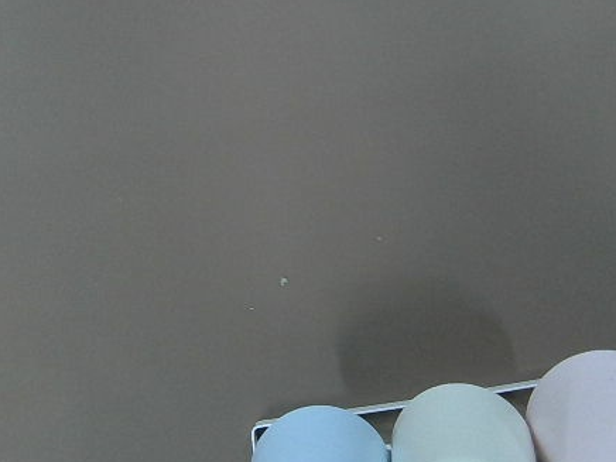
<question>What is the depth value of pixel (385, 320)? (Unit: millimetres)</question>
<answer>444 millimetres</answer>
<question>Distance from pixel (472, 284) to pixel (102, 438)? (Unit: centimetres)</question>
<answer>26.8 centimetres</answer>
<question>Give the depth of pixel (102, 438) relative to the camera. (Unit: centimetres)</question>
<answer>44.1 centimetres</answer>
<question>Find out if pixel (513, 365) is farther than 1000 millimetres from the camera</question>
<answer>no</answer>
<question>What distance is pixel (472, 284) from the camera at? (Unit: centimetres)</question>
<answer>44.4 centimetres</answer>
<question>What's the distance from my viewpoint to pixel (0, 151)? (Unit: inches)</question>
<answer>18.0 inches</answer>
